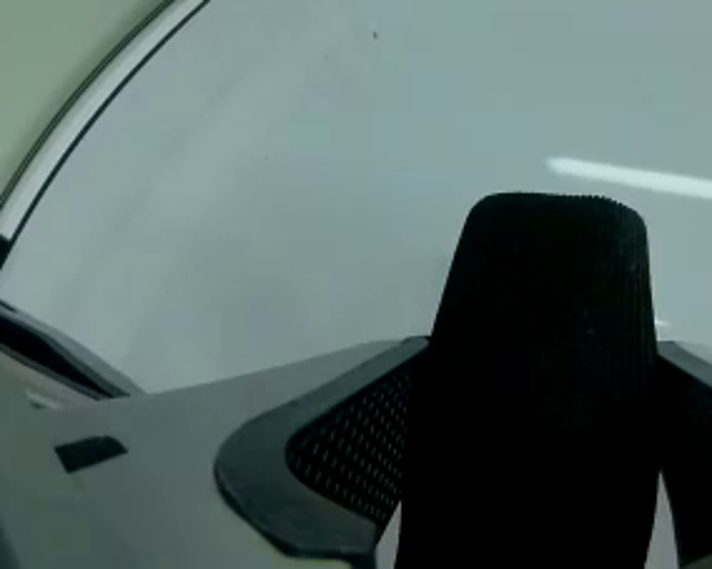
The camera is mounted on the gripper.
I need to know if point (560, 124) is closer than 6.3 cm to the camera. No
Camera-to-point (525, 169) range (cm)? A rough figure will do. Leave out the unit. 13
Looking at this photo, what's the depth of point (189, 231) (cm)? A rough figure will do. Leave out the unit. 24
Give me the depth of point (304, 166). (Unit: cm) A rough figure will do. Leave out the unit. 20
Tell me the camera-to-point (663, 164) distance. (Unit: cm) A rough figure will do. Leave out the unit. 10
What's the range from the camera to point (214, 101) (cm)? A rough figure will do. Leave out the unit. 30
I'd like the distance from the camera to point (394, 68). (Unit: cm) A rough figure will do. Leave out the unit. 20
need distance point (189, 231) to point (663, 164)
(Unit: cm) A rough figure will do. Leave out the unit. 25
